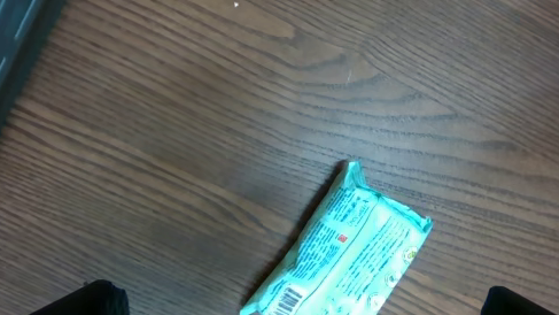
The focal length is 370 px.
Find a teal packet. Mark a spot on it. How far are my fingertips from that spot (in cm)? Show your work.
Where the fingertips would meet: at (296, 303), depth ~ 9.5 cm
Teal packet: at (318, 300), depth ~ 24.6 cm
Ahead = object depth - fingertip depth = 24.6 - 9.5 = 15.1 cm
Right of the fingertips ~ 1.3 cm
Down from the fingertips ~ 5.2 cm
Total distance = sqrt(ahead**2 + right**2 + down**2) = sqrt(15.1**2 + 1.3**2 + 5.2**2) = 16.0 cm
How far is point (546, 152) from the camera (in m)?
0.285
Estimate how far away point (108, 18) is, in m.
0.246
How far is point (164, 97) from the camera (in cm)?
25.2
